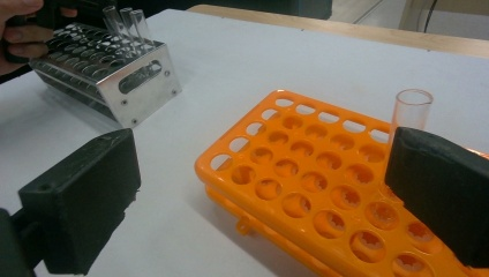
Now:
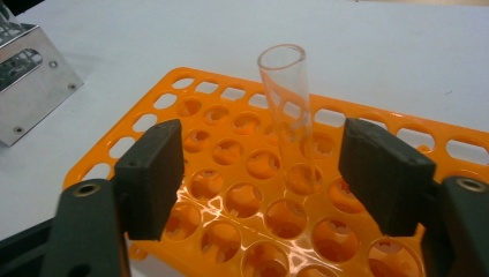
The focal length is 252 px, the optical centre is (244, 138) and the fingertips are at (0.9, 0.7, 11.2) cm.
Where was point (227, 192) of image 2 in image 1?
[331, 190]
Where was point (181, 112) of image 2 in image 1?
[285, 125]
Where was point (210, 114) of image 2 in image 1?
[309, 130]
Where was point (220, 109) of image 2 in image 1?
[319, 127]
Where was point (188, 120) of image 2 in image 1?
[293, 132]
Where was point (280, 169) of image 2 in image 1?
[375, 180]
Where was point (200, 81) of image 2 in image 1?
[298, 103]
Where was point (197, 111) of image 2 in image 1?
[300, 126]
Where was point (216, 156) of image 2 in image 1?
[318, 163]
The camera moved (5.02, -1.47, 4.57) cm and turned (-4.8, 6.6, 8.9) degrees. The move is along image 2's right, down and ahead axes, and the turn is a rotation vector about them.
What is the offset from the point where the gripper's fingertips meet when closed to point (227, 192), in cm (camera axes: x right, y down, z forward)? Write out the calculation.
Same point in image 1: (331, 190)
Lens distortion: small
With the camera's turn undone = (331, 190) rotated by (4.8, -6.6, -8.9) degrees = (304, 156)
Shift in x = 304 − 227 = 77 px
Pixels from centre = 304 − 244 = 60 px
Depth = (focal length × move right − pixels from centre × move ahead) / shift = (252 × 5.02 − 60 × 4.57) / 77 = (1265.04 − 274.2) / 77 = 990.84 / 77 = 12.9 cm
Right of the camera = (x − centre x) × depth / focal length = (227 − 244) × 12.9 / 252 = -0.9 cm
Down from the camera = (y − centre y) × depth / focal length = (192 − 138) × 12.9 / 252 = 2.8 cm
Offset = (right, down, depth) − fingertips = (-0.9, 2.8, 12.9) − (0.9, 0.7, 11.2) = (-1.8, 2.1, 1.7) cm
Between the fingers? no
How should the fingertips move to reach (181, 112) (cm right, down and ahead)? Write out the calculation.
Same point in image 1: (285, 125)
Lens distortion: small
With the camera's turn undone = (285, 125) rotated by (4.8, -6.6, -8.9) degrees = (252, 100)
Shift in x = 252 − 181 = 71 px
Pixels from centre = 252 − 244 = 8 px
Depth = (focal length × move right − pixels from centre × move ahead) / shift = (252 × 5.02 − 8 × 4.57) / 71 = (1265.04 − 36.56) / 71 = 1228.48 / 71 = 17.3 cm
Right of the camera = (x − centre x) × depth / focal length = (181 − 244) × 17.3 / 252 = -4.3 cm
Down from the camera = (y − centre y) × depth / focal length = (112 − 138) × 17.3 / 252 = -1.8 cm
Offset = (right, down, depth) − fingertips = (-4.3, -1.8, 17.3) − (0.9, 0.7, 11.2) = (-5.2, -2.5, 6.1) cm
Between the fingers? no
